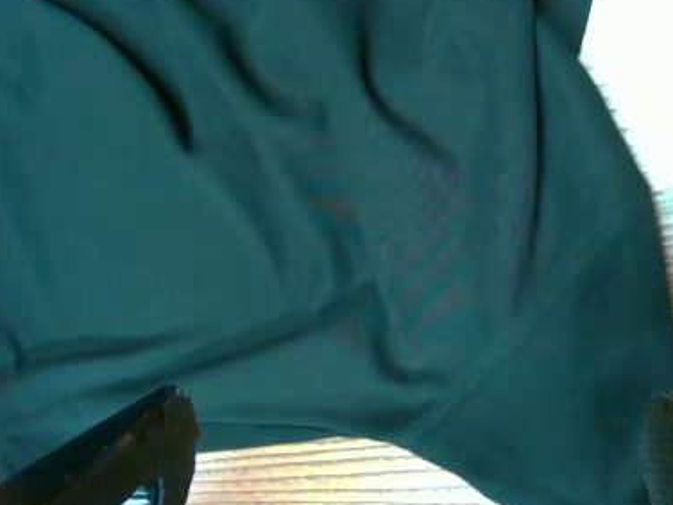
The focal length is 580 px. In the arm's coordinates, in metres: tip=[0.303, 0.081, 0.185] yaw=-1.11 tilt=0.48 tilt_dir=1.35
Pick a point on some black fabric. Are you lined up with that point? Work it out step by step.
Black fabric: at (285, 192)
Going straight down, the gripper lands at: (572, 234)
Error right in the picture ≈ -0.158 m
Error up in the picture ≈ 0.013 m
Picture right, in the arm's axes = (cos(yaw), sin(yaw)) = (cos(-1.11), sin(-1.11)) = (0.445, -0.896)
Picture up, in the arm's axes = (-sin(yaw), cos(yaw)) = (0.896, 0.445)
Move = error right × picture right + error up × picture up = -0.158 × (0.445, -0.896) + 0.013 × (0.896, 0.445) = (-0.059, 0.147) m
New position = tip + move = (0.303, 0.081) + (-0.059, 0.147) = (0.244, 0.228) m
Length of the move = √((-0.059)² + 0.147²) = 0.158 m
Lined up (within 0.02 m)? 0.158 ≥ 0.02, so no
